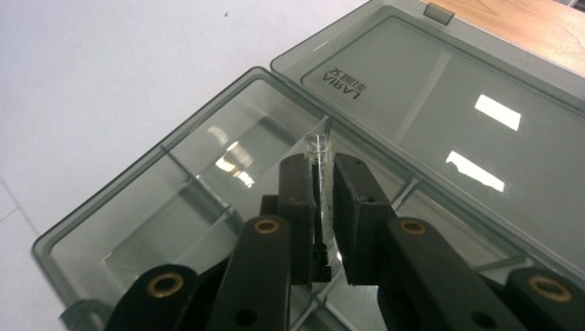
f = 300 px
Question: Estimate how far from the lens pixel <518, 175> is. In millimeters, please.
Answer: 165 mm.

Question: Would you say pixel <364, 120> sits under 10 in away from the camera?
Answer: Yep.

